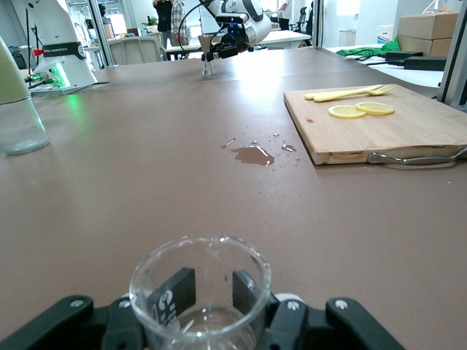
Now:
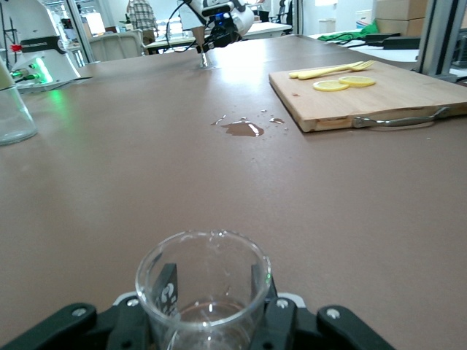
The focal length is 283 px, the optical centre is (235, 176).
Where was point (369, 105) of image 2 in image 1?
[386, 139]
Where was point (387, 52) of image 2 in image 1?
[408, 72]
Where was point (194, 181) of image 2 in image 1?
[198, 216]
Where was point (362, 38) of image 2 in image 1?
[382, 55]
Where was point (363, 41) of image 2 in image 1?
[384, 59]
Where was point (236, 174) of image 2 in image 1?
[241, 210]
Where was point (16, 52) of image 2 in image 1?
[38, 56]
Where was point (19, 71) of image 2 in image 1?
[39, 74]
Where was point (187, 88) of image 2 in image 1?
[201, 102]
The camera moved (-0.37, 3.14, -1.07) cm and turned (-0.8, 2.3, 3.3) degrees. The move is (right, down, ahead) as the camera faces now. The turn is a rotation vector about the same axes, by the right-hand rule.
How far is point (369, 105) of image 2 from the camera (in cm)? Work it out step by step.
Match in image 1: (386, 139)
Lens distortion: small
Without the rotation = (386, 139) rotated by (0.8, -2.3, -3.3) degrees = (370, 128)
Parallax in y = 128 - 105 = 23 px
Pixels from centre = 128 - 176 = -48 px
Depth = (focal length * move down - pixels from centre * move ahead) / parallax = (283 * 3.14 - (-48) * (-1.07)) / 23 = (888.62 - 51.36) / 23 = 837.26 / 23 = 36.4 cm
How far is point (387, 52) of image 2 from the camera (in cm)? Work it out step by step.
Match in image 1: (408, 72)
Lens distortion: small
Without the rotation = (408, 72) rotated by (0.8, -2.3, -3.3) degrees = (387, 61)
Parallax in y = 61 - 52 = 9 px, too small to triangulate
Depth ~ 82.2 cm
